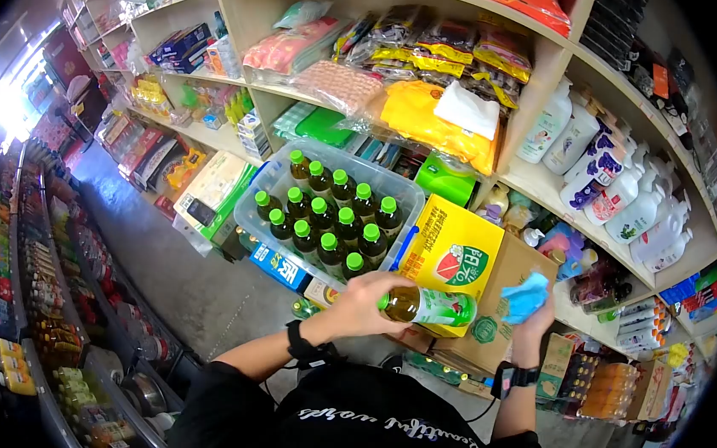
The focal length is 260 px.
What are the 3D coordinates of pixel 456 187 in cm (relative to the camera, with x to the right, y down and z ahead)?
(25.6, -9.4, 64.5)

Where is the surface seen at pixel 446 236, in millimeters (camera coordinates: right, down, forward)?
(198, 28, 559)

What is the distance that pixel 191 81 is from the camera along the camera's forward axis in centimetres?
106.9

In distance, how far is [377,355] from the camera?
52.51 inches

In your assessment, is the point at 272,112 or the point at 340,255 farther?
the point at 272,112

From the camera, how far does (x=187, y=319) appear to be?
1.35 meters

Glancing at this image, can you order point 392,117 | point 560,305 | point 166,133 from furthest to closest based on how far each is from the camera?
point 166,133, point 560,305, point 392,117

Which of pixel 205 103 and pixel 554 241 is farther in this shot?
pixel 205 103

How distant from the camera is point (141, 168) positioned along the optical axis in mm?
1190

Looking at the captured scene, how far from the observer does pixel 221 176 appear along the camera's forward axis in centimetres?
93.7

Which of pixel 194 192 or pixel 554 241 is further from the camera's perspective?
pixel 194 192

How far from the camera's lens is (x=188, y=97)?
1.11m

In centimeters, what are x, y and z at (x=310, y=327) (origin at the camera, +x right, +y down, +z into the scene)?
(-6.9, 15.3, 35.8)

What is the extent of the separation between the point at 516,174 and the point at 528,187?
0.145 ft

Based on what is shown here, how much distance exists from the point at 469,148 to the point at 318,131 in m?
0.51

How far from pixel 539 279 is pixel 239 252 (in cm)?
110.1

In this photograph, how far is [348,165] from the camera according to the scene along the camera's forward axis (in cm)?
80.6

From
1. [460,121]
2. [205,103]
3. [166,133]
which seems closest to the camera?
[460,121]

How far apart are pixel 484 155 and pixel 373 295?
0.40 metres

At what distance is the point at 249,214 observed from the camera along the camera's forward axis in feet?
1.93

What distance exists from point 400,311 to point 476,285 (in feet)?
0.73

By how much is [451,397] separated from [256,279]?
1.36m

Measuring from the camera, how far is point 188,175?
3.423 feet
